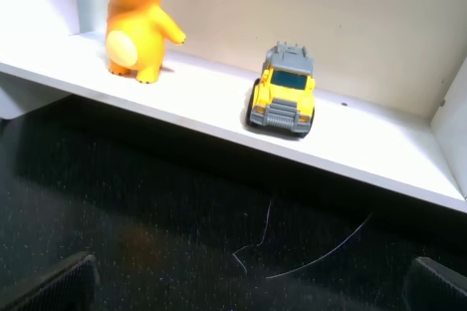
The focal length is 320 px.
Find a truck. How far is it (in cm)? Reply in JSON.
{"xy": [284, 89], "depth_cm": 29.2}
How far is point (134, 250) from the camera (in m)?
0.290
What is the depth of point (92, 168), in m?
0.378
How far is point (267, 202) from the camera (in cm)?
37.6
